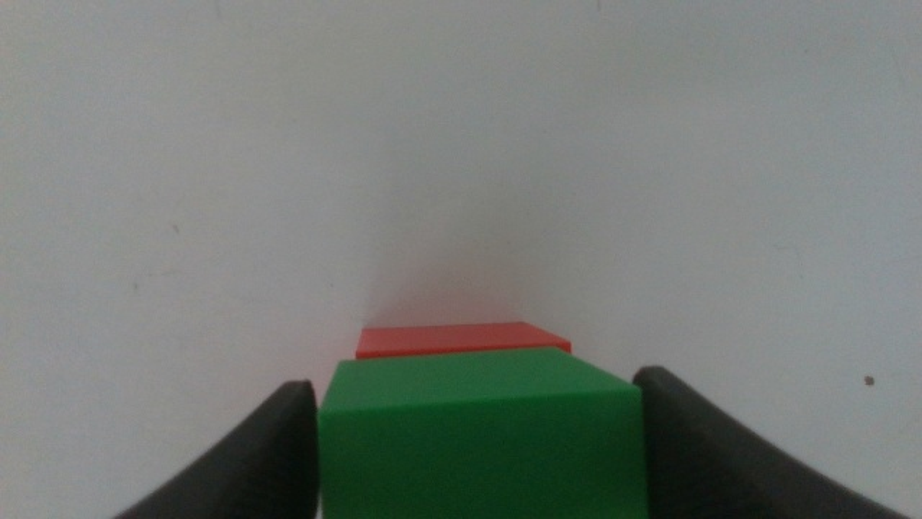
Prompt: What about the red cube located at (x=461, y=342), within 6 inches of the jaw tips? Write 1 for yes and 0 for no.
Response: 1

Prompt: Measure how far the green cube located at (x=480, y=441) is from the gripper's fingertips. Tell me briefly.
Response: Right now, the green cube located at (x=480, y=441) is 15 millimetres from the gripper tips.

